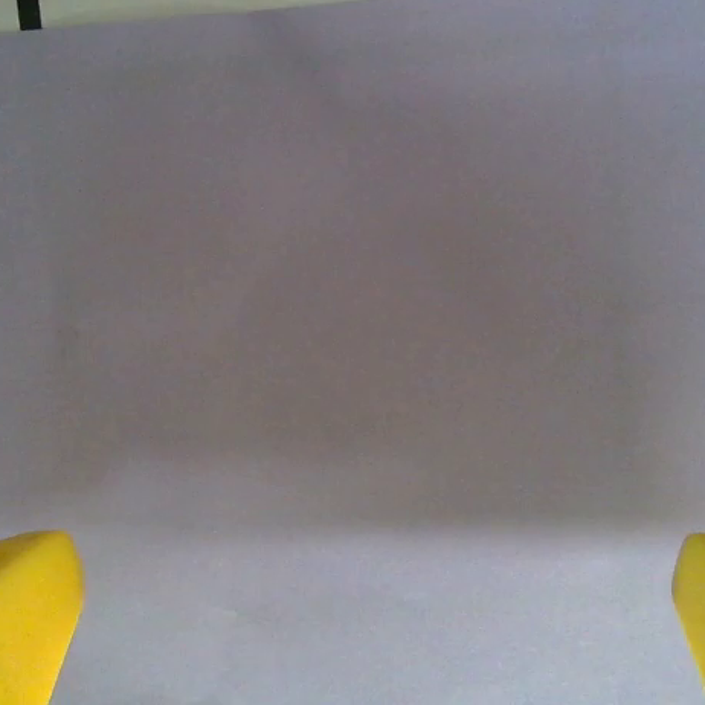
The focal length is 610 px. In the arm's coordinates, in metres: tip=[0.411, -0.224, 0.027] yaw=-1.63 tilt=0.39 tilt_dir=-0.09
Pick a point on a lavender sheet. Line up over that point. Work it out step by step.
Lavender sheet: pixel (370, 278)
Going straight down, the gripper lands at: (373, 517)
Offset right in the image ~ -0.001 m
Offset up in the image ~ 0.045 m
Image right, in the arm's axes = (cos(yaw), sin(yaw)) = (cos(-1.63), sin(-1.63)) = (-0.059, -0.998)
Image up, in the arm's axes = (-sin(yaw), cos(yaw)) = (0.998, -0.059)
Move = offset right * image right + offset up * image up = -0.001 * (-0.059, -0.998) + 0.045 * (0.998, -0.059) = (0.045, -0.002) m
New position = tip + move = (0.411, -0.224) + (0.045, -0.002) = (0.456, -0.226) m
Distance to move = sqrt(0.045**2 + (-0.002)**2) = 0.045 m
Lined up before the move (within 0.02 m)? 0.045 >= 0.02, so no
